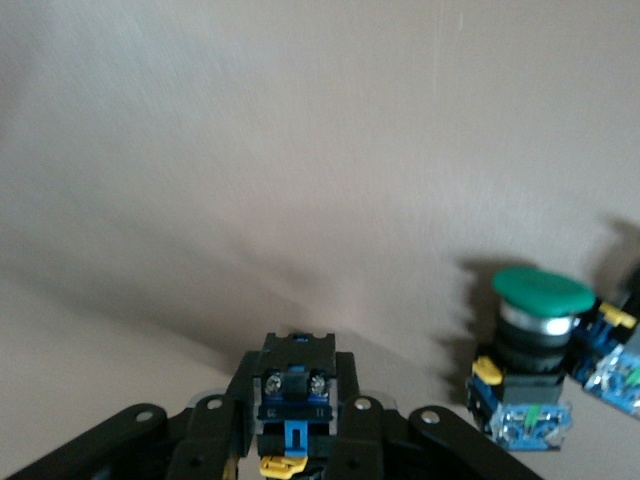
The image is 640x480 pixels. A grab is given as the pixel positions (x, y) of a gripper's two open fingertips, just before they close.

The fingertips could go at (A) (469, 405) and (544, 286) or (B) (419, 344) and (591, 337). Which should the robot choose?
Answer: B

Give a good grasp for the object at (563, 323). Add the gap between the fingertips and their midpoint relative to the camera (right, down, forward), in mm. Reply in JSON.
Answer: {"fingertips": [[465, 422], [565, 266]], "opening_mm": 90, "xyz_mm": [91, 50, 184]}

